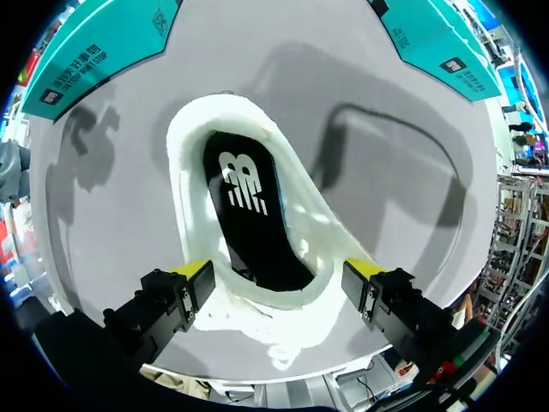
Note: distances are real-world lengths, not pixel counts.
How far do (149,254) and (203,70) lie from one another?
0.25m

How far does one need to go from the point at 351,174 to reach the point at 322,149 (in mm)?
47

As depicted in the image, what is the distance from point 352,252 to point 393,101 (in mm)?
246

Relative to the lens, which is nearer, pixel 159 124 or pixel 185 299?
pixel 185 299

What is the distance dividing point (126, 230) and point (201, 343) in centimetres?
21.9

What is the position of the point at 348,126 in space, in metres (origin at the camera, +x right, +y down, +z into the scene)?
(0.088, -0.090, 0.205)

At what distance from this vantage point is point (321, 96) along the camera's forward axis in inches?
7.76

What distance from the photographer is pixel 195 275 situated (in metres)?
0.08

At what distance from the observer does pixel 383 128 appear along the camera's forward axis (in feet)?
0.69

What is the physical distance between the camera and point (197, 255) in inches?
4.35

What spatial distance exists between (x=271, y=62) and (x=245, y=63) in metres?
0.03

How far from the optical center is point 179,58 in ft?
0.55

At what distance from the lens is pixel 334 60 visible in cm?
19.3

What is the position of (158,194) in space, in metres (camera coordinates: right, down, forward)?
(-0.146, -0.004, 0.187)

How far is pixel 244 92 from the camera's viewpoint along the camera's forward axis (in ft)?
0.61

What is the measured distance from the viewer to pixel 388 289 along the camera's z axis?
61 mm

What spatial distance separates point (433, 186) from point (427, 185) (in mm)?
21

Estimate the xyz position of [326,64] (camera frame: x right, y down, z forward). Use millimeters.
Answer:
(65, -180, 193)

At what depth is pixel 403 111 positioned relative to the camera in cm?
21.2

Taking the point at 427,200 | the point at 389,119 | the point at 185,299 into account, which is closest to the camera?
the point at 185,299

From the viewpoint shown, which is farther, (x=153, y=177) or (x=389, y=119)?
(x=389, y=119)

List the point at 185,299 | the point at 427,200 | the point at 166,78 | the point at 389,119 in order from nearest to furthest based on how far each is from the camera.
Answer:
the point at 185,299
the point at 166,78
the point at 389,119
the point at 427,200

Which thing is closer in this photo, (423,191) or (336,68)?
(336,68)
